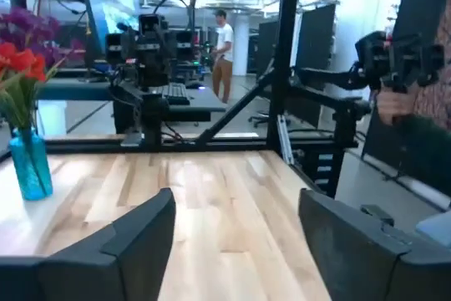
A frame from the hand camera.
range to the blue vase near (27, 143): 19 inches
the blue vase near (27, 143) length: 5 inches
